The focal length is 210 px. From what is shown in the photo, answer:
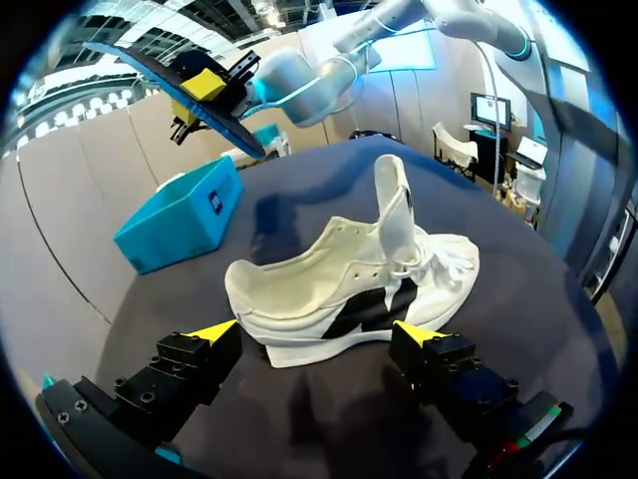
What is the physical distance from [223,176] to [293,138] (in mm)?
1855

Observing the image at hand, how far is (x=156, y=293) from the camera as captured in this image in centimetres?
36.2

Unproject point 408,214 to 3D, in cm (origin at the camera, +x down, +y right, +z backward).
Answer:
(-2.0, 6.1, -13.0)

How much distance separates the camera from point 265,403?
0.576 feet

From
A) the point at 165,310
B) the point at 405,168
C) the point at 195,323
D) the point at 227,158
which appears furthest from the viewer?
the point at 227,158

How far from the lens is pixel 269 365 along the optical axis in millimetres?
213

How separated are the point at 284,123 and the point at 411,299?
92.31 inches

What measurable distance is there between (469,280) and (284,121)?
2.352 meters

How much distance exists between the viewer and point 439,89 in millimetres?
1534

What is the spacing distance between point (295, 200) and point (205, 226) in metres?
0.231

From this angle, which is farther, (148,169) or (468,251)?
(148,169)

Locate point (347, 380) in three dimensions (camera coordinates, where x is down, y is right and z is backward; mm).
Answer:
(139, 31, -183)

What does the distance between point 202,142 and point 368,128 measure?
198.4cm

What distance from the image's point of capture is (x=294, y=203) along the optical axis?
51.6 cm

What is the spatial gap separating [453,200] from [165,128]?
276.2cm

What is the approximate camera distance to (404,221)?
0.426 ft

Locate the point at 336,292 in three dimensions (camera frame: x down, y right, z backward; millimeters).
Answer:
(36, 15, -156)

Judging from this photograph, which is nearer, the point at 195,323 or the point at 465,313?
the point at 465,313

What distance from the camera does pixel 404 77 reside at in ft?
4.993

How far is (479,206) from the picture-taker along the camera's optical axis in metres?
0.339

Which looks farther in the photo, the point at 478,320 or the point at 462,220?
the point at 462,220

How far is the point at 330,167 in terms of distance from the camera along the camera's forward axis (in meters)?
0.667

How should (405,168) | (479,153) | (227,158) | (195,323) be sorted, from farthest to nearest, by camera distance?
(479,153) > (227,158) > (405,168) > (195,323)
